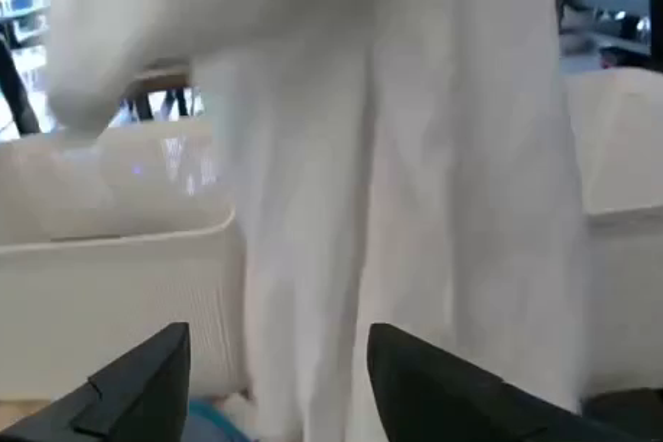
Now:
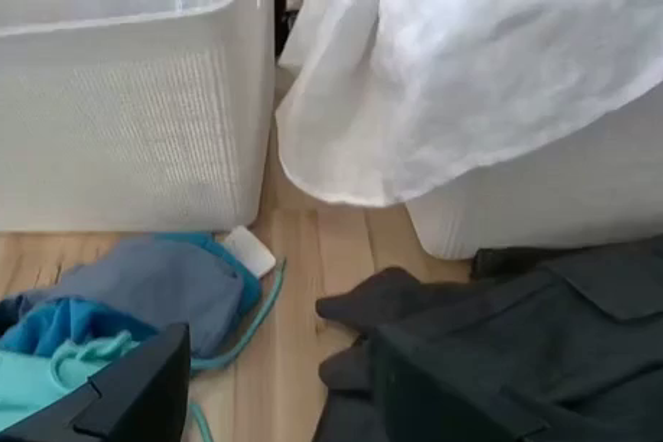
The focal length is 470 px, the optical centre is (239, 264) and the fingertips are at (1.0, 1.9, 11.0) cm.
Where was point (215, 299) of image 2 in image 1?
out of view
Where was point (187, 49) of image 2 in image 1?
[198, 260]
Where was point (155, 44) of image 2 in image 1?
[171, 255]
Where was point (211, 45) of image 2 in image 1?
[216, 257]
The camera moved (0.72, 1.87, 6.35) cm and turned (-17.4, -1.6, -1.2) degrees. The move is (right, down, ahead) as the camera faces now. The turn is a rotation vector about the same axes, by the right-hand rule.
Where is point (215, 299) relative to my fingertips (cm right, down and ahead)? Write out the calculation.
Match in image 1: out of view, so can't triangulate
Depth by eye ≈ 36.9 cm
Right of the camera = (x − centre x) × depth ÷ focal length = (215 − 239) × 36.9 ÷ 470 = -1.9 cm
Down from the camera = (y − centre y) × depth ÷ focal length = (299 − 264) × 36.9 ÷ 470 = 2.7 cm
Offset = (right, down, depth) − fingertips = (-1.9, 2.7, 36.9) − (1.0, 1.9, 11.0) = (-2.9, 0.8, 25.9) cm
Is that point where the fingertips would close? no
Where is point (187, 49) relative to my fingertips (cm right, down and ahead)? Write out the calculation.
Match in image 1: (198, 260)
Lens distortion: small
Without the rotation = (198, 260) rotated by (17.4, 1.6, 1.2) degrees = (211, 112)
Disparity in y = 112 − 49 = 63 px
Pixels from centre = 112 − 264 = -152 px
Depth = (focal length × move down − pixels from centre × move ahead) ÷ disparity = (470 × 1.87 − (-152) × 6.35) ÷ 63 = (878.9 − (-965.2)) ÷ 63 = 1844.1 ÷ 63 = 29.3 cm
Right of the camera = (x − centre x) × depth ÷ focal length = (187 − 239) × 29.3 ÷ 470 = -3.2 cm
Down from the camera = (y − centre y) × depth ÷ focal length = (49 − 264) × 29.3 ÷ 470 = -13.4 cm
Offset = (right, down, depth) − fingertips = (-3.2, -13.4, 29.3) − (1.0, 1.9, 11.0) = (-4.2, -15.3, 18.3) cm
Is that point where the fingertips would close? no
